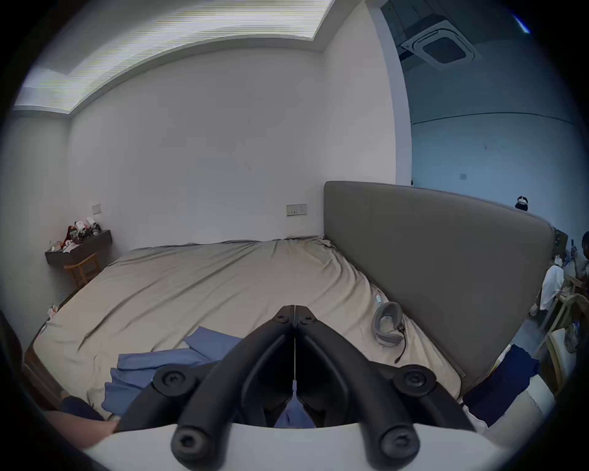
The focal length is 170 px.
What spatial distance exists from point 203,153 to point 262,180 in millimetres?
553

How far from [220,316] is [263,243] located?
85.9 cm

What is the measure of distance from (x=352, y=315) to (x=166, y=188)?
162.9cm

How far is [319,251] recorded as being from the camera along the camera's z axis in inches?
49.85

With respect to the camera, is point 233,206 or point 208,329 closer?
point 208,329

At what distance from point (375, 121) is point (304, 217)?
38.55 inches

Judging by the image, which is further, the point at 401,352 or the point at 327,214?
the point at 327,214

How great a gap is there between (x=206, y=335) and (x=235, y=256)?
0.72 metres

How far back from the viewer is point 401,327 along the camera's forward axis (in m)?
0.52

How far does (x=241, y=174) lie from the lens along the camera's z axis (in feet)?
4.33

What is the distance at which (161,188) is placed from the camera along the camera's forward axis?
1198 mm

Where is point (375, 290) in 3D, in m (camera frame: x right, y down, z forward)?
(0.399, 0.266, 0.772)

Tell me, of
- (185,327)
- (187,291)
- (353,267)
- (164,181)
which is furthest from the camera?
(164,181)

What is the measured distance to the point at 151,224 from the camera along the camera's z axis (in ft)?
4.16

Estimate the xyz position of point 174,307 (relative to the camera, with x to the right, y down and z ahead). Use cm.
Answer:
(-55.5, 33.0, 64.3)

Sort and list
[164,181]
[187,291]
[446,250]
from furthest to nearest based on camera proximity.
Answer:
[164,181] → [187,291] → [446,250]

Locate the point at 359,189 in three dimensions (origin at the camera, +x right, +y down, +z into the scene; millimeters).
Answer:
(357, -251, 890)

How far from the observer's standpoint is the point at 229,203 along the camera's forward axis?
1.37 metres

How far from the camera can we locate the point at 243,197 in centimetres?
138.4

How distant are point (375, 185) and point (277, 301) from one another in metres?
0.71

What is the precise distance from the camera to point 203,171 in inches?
49.16

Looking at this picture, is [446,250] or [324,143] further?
[324,143]

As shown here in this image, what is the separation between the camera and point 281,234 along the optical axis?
5.088 feet
